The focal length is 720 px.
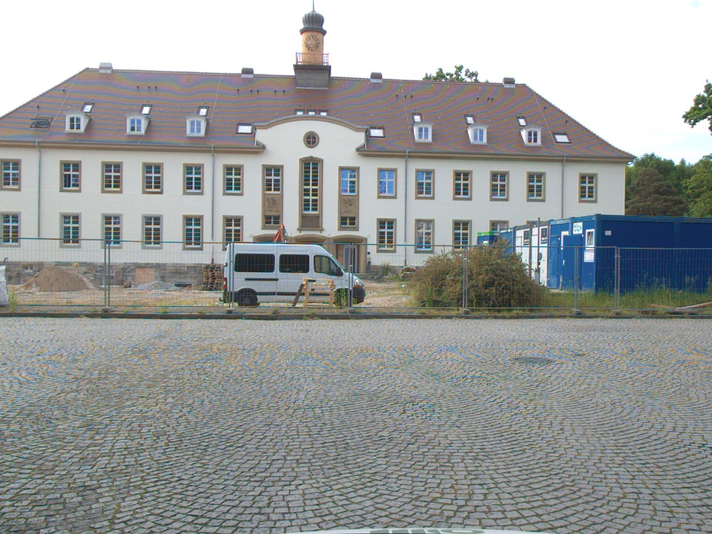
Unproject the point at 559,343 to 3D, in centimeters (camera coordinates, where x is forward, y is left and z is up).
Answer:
(1343, -384, -138)

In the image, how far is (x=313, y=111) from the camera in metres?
59.1

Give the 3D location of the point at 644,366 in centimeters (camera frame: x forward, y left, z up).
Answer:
(1074, -437, -145)

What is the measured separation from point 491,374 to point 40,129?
52740 mm

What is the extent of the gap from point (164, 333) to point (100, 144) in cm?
4318

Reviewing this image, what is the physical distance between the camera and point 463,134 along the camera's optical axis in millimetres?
57712

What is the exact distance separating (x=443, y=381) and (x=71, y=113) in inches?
2074

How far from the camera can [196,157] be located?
180 feet

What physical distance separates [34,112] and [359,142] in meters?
25.3

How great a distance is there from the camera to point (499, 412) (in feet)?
24.0

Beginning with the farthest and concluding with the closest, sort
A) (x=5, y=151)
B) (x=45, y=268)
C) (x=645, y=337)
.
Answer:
1. (x=5, y=151)
2. (x=45, y=268)
3. (x=645, y=337)

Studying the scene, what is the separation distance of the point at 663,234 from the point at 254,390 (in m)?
20.7

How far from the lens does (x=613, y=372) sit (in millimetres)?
10119

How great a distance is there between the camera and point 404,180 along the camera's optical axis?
5576 cm

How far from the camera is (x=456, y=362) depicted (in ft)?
36.1

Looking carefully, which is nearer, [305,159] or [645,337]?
[645,337]

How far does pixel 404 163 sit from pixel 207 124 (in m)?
15.7

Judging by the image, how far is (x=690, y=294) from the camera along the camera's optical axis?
24018 mm

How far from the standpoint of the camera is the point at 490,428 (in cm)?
664

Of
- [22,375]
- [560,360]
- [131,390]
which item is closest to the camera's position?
[131,390]

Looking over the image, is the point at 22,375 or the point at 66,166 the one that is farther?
the point at 66,166

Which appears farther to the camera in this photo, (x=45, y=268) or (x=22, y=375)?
(x=45, y=268)

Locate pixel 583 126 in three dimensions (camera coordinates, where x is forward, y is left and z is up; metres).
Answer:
(59.52, -19.11, 11.27)
